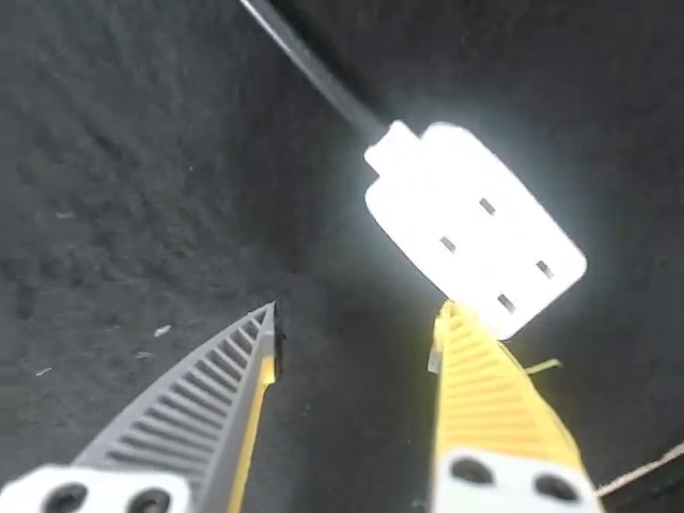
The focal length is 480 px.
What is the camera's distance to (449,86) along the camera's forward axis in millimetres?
128

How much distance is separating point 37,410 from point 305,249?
0.342ft

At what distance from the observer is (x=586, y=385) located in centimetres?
15.7

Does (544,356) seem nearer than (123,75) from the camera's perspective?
No

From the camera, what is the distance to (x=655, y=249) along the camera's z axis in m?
0.143

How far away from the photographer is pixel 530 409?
3.52 inches

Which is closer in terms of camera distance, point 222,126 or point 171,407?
point 171,407

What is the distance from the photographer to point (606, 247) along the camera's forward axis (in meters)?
0.143

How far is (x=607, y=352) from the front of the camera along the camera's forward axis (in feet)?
0.504

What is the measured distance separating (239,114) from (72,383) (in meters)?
0.102

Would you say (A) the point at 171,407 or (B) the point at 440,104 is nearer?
(A) the point at 171,407

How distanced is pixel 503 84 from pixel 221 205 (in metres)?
0.083

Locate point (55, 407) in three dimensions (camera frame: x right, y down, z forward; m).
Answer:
(-0.089, 0.052, 0.159)

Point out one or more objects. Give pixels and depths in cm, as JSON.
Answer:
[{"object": "black cloth", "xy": [139, 161], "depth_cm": 13.4}]

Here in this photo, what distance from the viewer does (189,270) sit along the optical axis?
145 millimetres

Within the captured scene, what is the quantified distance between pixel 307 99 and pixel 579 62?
0.071 meters

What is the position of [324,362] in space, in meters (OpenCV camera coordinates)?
(-0.002, 0.036, 0.155)

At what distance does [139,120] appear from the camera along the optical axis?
0.131 m
